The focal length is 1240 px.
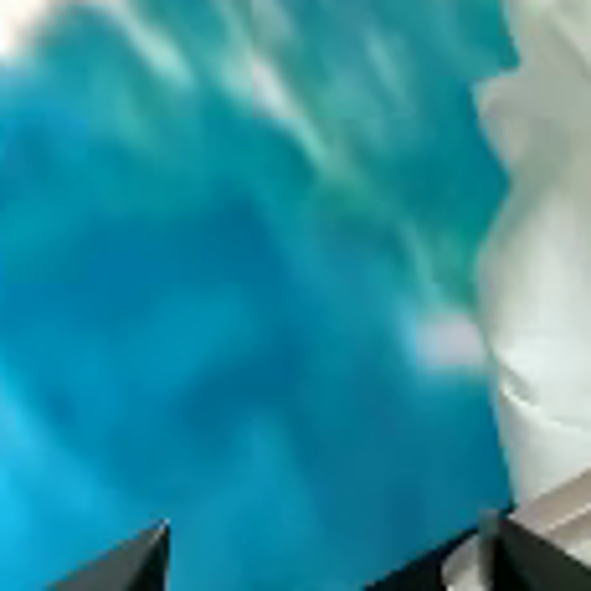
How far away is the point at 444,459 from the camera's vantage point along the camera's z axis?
1.333 feet

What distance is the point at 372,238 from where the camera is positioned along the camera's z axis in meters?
0.413

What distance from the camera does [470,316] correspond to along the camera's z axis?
0.420m

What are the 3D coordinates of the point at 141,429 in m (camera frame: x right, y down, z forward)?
(-0.047, 0.041, 0.377)

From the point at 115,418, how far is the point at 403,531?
101mm

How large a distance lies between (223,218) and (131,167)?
0.109 ft

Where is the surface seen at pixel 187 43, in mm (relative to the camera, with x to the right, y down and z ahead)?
(-34, -80, 399)

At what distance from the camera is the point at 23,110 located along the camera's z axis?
1.226ft

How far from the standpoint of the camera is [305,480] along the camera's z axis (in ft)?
1.263

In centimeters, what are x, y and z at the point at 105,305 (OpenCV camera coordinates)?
(-5.8, 0.3, 37.9)

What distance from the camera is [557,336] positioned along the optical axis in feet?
1.225

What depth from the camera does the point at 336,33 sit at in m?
0.420

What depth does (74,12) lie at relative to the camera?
382mm

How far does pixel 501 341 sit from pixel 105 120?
139mm

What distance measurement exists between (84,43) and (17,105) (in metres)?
0.029

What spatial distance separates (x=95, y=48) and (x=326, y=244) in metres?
0.095

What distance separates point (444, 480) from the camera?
0.405 metres

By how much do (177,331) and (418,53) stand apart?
0.128m
